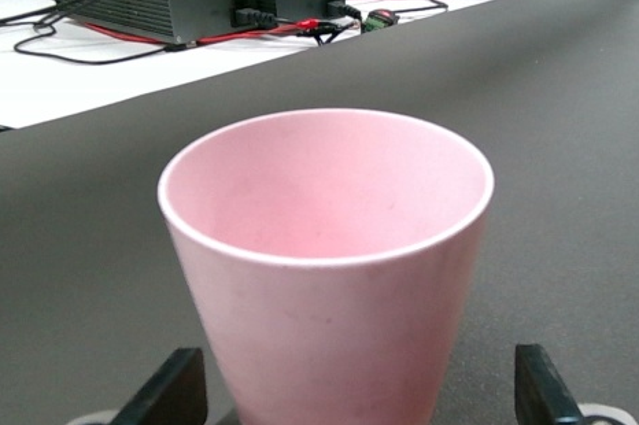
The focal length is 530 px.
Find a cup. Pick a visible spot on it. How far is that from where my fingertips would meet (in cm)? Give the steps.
Where the fingertips would meet: at (363, 382), depth ≈ 16.4 cm
Cup: at (327, 226), depth ≈ 16.1 cm
Ahead = object depth - fingertip depth = 16.1 - 16.4 = -0.3 cm
Right of the fingertips ≈ -1.1 cm
Down from the fingertips ≈ -4.8 cm
Distance = √(ahead² + right² + down²) = √((-0.3)² + (-1.1)² + (-4.8)²) = 4.9 cm
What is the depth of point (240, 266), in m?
0.093
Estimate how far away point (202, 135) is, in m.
0.351
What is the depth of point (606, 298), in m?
0.211
